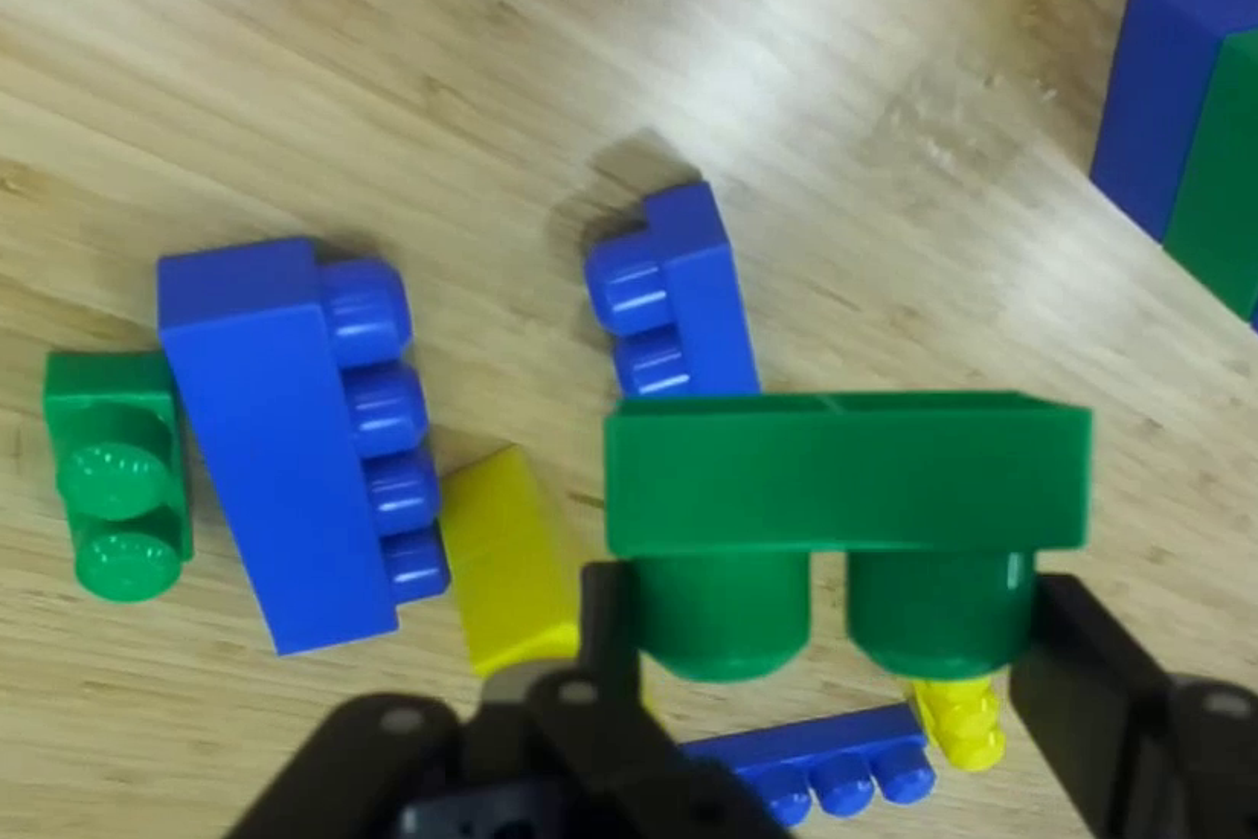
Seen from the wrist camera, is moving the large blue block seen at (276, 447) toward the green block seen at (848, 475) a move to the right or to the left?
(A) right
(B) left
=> A
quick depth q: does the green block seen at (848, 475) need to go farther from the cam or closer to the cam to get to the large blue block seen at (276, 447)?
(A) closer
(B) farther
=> B
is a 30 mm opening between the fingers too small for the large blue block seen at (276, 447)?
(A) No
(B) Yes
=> B
